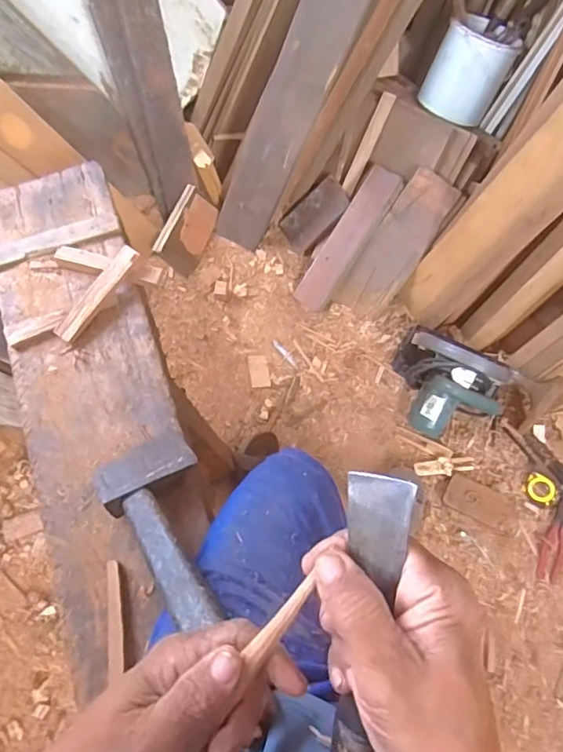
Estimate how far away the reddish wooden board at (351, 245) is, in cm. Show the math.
Edge pixels: (390, 172), (305, 307)
True span ≈ 39.5 cm
Span in pixels = √((390 - 305)² + (307 - 172)²) = 160 px
Focal length ≈ 550 px
Depth = focal length · true span / span in pixels = 550 · 39.5 / 160 = 135.8 cm
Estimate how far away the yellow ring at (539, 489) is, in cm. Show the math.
Edge pixels: (523, 490), (558, 490)
True span ≈ 7.8 cm
Span in pixels = 558 - 523 = 35 px
Depth = focal length · true span / span in pixels = 550 · 7.8 / 35 = 122.6 cm
